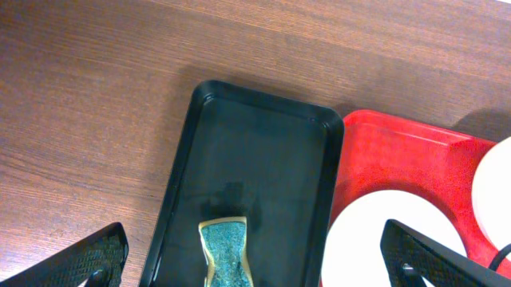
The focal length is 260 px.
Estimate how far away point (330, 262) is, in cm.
32.1
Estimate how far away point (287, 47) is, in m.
0.376
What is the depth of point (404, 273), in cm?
8.3
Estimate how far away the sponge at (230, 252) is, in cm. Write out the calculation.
Actual span ≈ 4.5 cm
Edges: (205, 255), (245, 251)
Span in pixels = √((245 − 205)² + (255 − 251)²) = 40 px
Distance = focal length × actual span ÷ span in pixels = 260 × 4.5 ÷ 40 = 29.2 cm
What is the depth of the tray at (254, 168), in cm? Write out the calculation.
Actual span ≈ 19.2 cm
Edges: (169, 181), (328, 220)
Span in pixels = √((328 − 169)² + (220 − 181)²) = 164 px
Distance = focal length × actual span ÷ span in pixels = 260 × 19.2 ÷ 164 = 30.4 cm
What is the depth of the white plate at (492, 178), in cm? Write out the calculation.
Actual span ≈ 12.4 cm
Edges: (491, 149), (491, 241)
Span in pixels = 241 − 149 = 92 px
Distance = focal length × actual span ÷ span in pixels = 260 × 12.4 ÷ 92 = 35.0 cm
